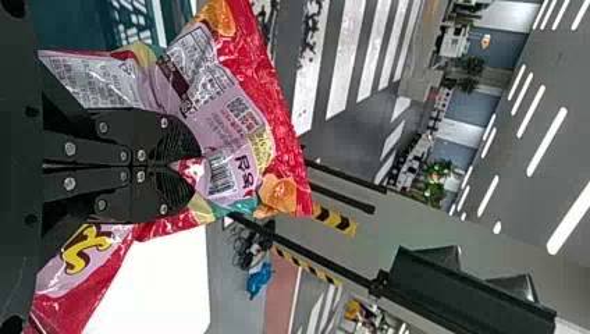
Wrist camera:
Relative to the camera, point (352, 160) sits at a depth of 15.8 ft.
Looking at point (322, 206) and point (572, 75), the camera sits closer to point (322, 206).
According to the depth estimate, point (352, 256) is 8.4 ft from the camera.
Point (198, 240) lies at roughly 2.5 ft from the camera.
